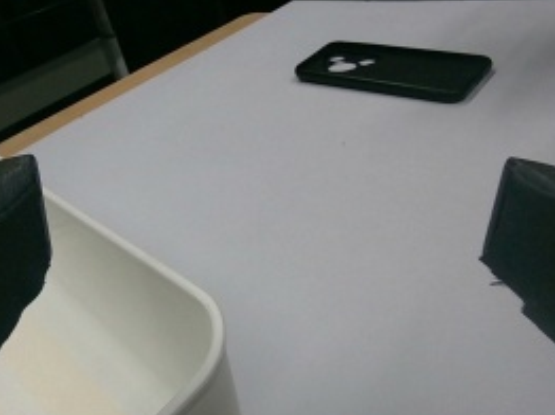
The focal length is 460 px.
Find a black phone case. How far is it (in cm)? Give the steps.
Pixel: (395, 70)
Edge pixels: (302, 62), (481, 81)
Size in the image = √((481 - 302)² + (81 - 62)²) = 180 px
Actual size ≈ 17.2 cm
Depth = focal length × actual size / size in the image = 460 × 17.2 / 180 = 44.0 cm
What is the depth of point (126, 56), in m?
2.364
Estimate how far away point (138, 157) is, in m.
0.401
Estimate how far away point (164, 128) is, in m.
0.441
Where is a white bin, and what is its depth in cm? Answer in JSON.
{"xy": [136, 363], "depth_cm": 21.7}
